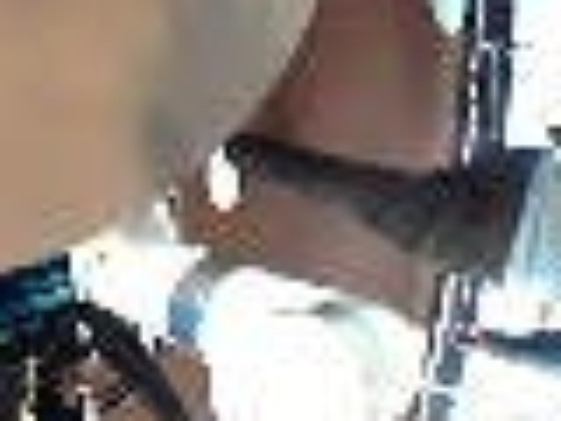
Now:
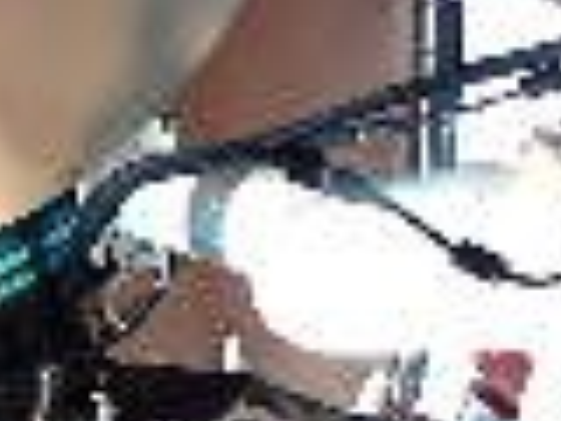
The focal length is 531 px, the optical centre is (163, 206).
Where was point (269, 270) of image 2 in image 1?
[241, 365]
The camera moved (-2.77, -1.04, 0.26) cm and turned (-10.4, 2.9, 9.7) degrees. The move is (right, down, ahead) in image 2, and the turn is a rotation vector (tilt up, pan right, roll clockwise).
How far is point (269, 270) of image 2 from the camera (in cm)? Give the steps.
In image 1: (241, 365)
Lens distortion: small
Corrected for the turn = (241, 365) rotated by (10.4, -2.9, -9.7) degrees = (228, 252)
Disparity in x = 228 - 269 = -41 px
Pixels from centre = 228 - 163 = 65 px
Depth = (focal length · move right - pixels from centre · move ahead) / disparity = (531 · (-2.77) - 65 · 0.26) / (-41) = (-1470.87 - 16.9) / (-41) = -1487.77 / (-41) = 36.3 cm
